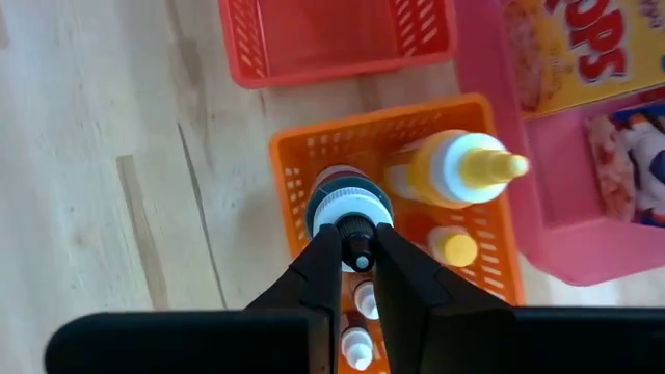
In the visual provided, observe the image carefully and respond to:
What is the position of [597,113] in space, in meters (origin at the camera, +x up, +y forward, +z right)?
(0.047, 0.219, 0.177)

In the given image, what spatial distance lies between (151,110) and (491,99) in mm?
221

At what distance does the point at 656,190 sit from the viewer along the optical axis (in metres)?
0.192

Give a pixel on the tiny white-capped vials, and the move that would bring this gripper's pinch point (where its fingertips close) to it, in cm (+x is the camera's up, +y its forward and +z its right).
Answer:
(365, 301), offset (-4.5, 7.6, 0.9)

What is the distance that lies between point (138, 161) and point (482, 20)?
0.242 metres

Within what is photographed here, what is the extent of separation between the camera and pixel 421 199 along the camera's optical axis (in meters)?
0.161

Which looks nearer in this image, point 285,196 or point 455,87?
point 285,196

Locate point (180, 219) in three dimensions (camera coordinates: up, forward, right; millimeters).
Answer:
(-22, 219, -97)

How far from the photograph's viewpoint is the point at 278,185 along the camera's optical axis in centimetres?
16.6

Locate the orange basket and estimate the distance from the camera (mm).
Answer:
(291, 156), 182 mm

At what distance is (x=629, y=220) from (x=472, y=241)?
0.136 metres

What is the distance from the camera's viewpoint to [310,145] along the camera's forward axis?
185mm

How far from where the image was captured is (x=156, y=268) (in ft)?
0.717

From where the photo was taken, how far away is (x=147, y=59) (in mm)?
215

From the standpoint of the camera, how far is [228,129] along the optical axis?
0.719 ft

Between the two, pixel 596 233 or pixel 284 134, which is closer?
pixel 284 134

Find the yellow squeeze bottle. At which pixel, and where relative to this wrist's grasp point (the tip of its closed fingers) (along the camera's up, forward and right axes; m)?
[456, 169], offset (0.025, 0.017, 0.037)

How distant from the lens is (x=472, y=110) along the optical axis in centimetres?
17.2

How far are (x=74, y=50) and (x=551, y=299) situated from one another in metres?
0.359

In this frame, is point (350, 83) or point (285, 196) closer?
point (285, 196)
